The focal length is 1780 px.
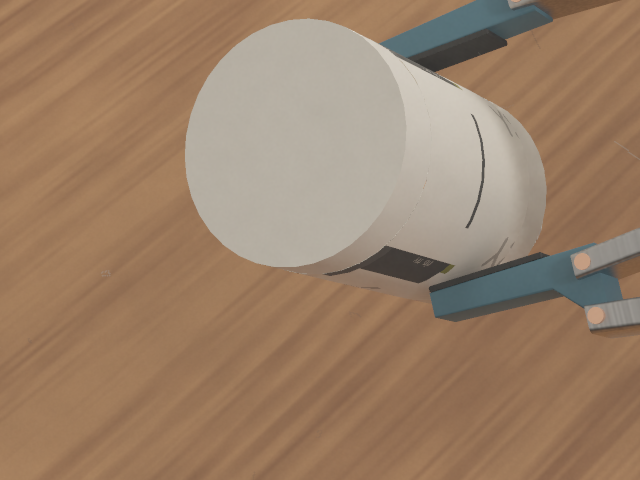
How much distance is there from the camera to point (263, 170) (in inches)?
17.93

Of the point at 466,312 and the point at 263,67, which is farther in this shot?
the point at 466,312

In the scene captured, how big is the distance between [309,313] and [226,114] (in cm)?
23.7

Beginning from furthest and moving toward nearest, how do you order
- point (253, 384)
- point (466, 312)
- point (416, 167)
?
point (253, 384), point (466, 312), point (416, 167)

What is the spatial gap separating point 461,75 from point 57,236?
7.41 inches

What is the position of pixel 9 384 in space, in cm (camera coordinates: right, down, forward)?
(-11.7, 5.4, 66.9)

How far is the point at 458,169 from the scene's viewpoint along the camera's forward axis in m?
0.466

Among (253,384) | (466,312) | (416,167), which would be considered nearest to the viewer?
(416,167)

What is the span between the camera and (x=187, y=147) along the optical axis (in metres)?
0.467

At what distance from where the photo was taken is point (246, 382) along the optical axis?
67.1 centimetres

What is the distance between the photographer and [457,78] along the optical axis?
30.13 inches

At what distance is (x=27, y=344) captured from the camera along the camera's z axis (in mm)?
680

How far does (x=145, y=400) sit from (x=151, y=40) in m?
0.184

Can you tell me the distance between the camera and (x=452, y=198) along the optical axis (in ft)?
1.529

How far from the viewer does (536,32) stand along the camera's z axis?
0.782 meters

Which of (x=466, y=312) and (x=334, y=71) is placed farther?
(x=466, y=312)

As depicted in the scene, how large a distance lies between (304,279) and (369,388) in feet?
0.184

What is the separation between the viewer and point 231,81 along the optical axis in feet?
1.520

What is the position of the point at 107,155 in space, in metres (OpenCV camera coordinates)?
(-0.088, -0.035, 0.736)

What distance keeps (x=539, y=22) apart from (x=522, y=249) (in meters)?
0.066

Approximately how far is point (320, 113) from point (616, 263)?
0.090 m

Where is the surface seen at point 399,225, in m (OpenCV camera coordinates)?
(0.020, -0.004, 0.450)

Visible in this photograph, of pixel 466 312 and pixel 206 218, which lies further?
pixel 466 312
